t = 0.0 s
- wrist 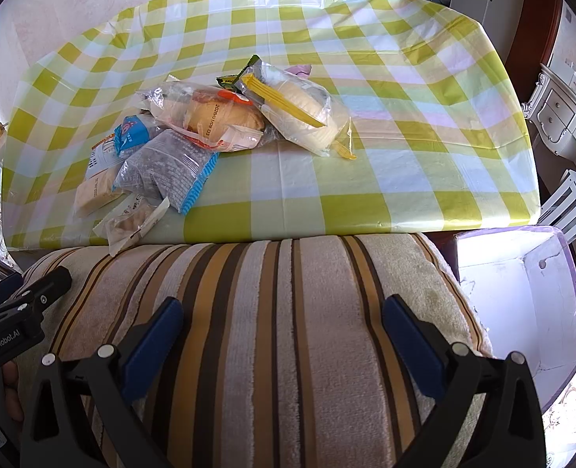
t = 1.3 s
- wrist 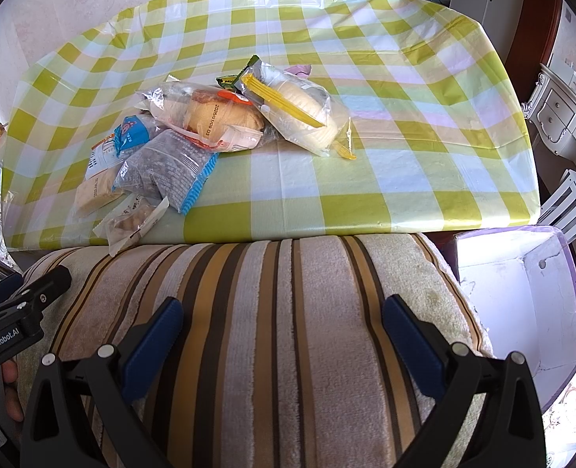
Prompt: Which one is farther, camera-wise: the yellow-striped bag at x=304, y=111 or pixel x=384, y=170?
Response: pixel x=384, y=170

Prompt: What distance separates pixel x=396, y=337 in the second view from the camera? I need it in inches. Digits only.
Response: 3.5

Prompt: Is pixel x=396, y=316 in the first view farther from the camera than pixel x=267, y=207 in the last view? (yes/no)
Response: no

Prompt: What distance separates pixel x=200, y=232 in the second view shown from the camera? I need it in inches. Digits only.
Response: 7.3

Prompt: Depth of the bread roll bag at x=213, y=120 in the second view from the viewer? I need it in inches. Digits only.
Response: 7.0

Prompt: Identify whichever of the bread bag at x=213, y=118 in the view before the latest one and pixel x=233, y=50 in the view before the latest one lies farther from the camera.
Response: pixel x=233, y=50 in the view before the latest one

